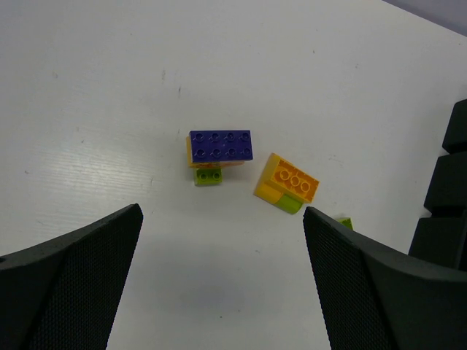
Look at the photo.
Which lies at a smaller distance from the gripper's fingertips, the blue-purple lego @ (214, 146) or the lime green brick @ (205, 176)? -> blue-purple lego
Would the gripper's fingertips be short of the orange-yellow brick @ (281, 178) after a 20 centimetres push forward? -> no
Which horizontal direction does the orange-yellow brick @ (281, 178) take toward the lime green brick @ (205, 176) in this image, right or left? -> left
